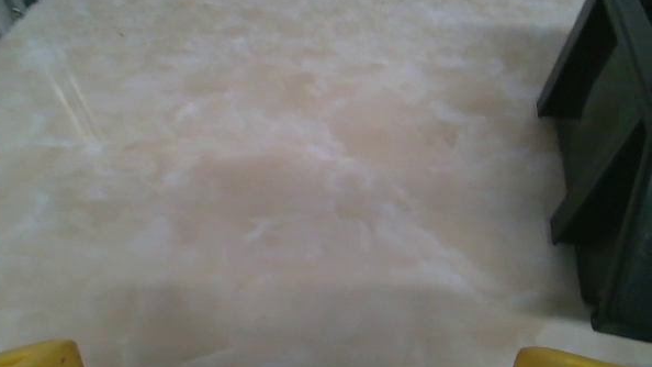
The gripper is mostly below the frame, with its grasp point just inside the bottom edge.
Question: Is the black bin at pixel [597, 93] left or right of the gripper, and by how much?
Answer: 0.138 meters right

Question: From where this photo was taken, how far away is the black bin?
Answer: 0.196 meters

